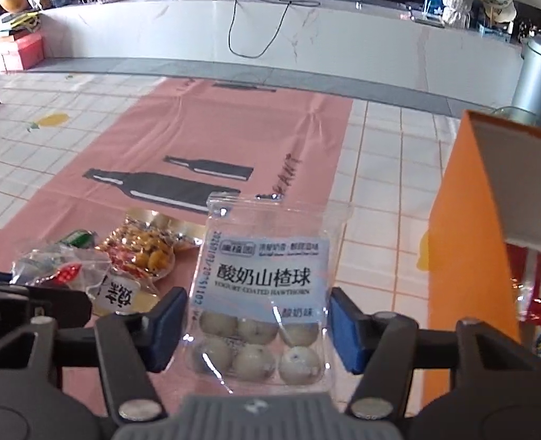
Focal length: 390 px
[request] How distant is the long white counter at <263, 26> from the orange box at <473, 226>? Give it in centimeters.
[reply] Estimated: 161.1 cm.
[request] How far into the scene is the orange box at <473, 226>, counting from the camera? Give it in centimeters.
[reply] That's 21.4 cm.
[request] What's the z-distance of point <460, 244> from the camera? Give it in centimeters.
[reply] 23.2 cm, roughly.
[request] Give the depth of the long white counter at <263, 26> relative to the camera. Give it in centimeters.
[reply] Close to 157.7 cm.
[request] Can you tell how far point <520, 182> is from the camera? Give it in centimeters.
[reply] Depth: 30.1 cm.
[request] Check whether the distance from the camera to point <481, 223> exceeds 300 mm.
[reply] Nope.
